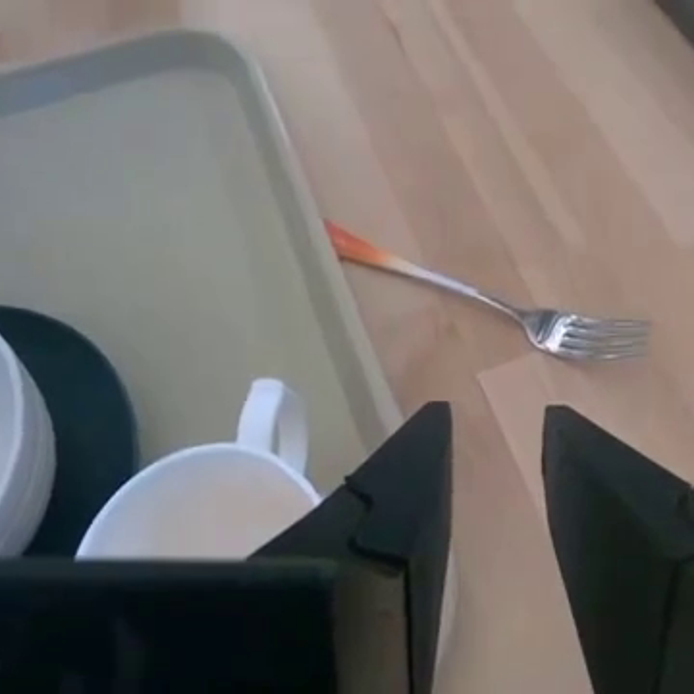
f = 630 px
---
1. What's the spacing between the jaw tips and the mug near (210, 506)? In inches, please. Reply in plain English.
The Euclidean distance from the gripper fingertips to the mug near (210, 506) is 5.8 inches.
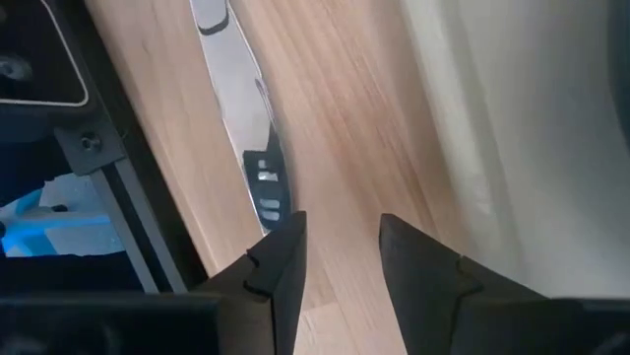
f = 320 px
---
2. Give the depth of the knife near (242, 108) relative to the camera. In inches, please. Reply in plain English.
As far as I can tell, the knife near (242, 108) is 4.7 inches from the camera.
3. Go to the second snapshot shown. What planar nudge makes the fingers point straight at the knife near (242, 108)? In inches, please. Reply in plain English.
Lining up the fingers on the knife near (242, 108) means moving them 1.5 inches to the left and 1.5 inches up.
